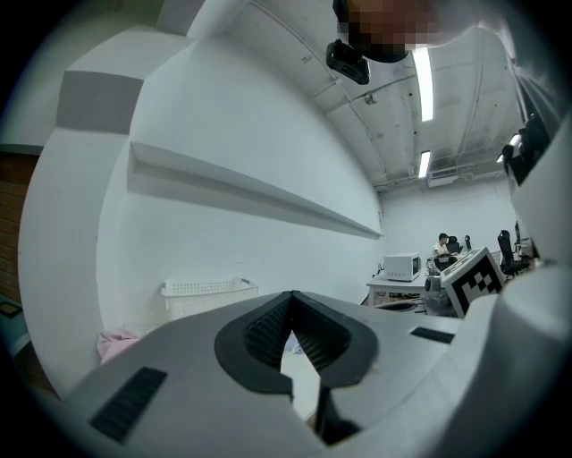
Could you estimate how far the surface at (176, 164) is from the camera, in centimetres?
47.5 centimetres
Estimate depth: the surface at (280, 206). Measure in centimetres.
100.0 centimetres
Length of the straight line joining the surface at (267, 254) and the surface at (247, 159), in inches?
22.8 inches
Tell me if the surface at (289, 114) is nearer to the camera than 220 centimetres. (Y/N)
Y
